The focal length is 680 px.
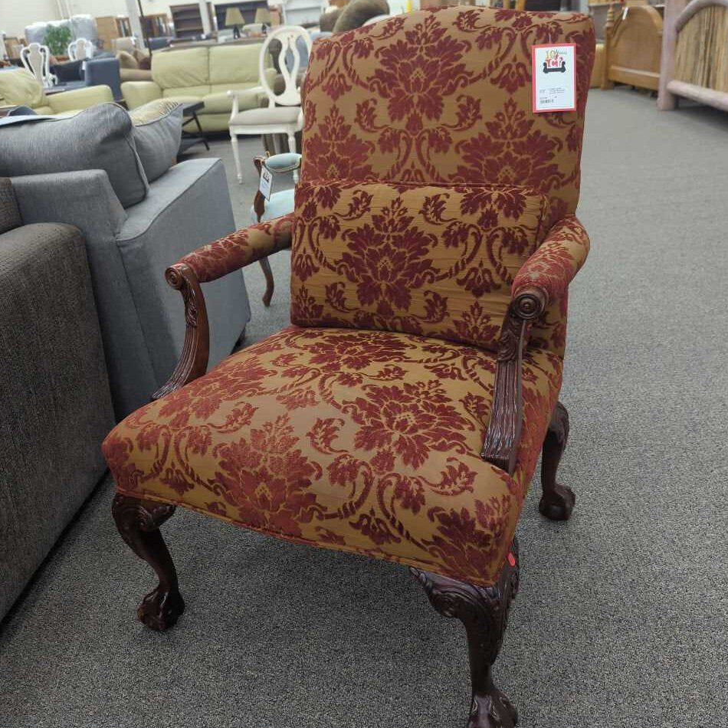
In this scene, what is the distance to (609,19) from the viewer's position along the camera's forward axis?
6357 mm

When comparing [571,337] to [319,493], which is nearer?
[319,493]

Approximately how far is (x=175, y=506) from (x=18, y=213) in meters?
0.88

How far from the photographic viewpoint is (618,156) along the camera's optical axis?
4355 mm

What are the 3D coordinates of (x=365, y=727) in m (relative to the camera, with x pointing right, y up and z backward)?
(0.00, -0.55, -1.03)

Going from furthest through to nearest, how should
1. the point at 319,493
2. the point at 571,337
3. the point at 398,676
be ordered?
the point at 571,337 → the point at 398,676 → the point at 319,493

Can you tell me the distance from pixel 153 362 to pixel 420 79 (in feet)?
2.93

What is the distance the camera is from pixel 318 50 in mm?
1355

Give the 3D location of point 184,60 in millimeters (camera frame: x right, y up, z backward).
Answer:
(-1778, 3006, -6793)

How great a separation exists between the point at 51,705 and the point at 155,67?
22.7 feet

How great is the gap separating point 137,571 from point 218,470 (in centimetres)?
53

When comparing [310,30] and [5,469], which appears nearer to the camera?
[5,469]

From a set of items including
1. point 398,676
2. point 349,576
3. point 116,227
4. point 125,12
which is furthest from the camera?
point 125,12

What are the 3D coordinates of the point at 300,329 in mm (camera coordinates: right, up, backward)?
(-124, 67, -1341)

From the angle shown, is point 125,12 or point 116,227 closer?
point 116,227

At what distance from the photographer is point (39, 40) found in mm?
12315

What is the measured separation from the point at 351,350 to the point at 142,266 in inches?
25.1

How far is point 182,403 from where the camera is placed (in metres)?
1.09

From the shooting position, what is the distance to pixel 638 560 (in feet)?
4.23

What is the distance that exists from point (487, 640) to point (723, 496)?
0.78 meters

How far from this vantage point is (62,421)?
4.68 ft

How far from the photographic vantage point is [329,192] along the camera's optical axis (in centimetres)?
130

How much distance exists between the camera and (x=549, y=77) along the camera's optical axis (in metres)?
1.17
